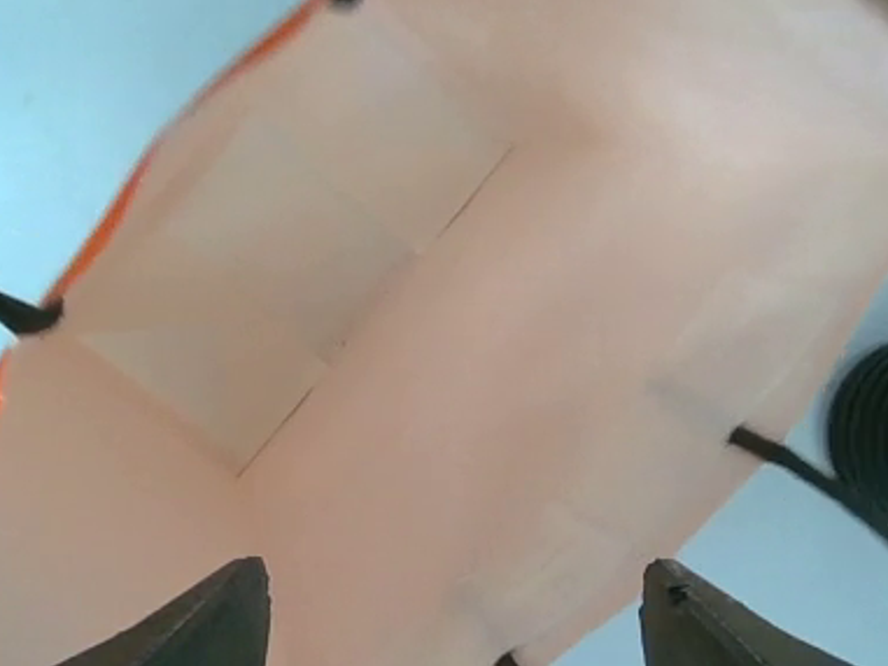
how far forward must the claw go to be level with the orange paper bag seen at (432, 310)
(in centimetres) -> 21.5 centimetres
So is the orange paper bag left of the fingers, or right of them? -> Left
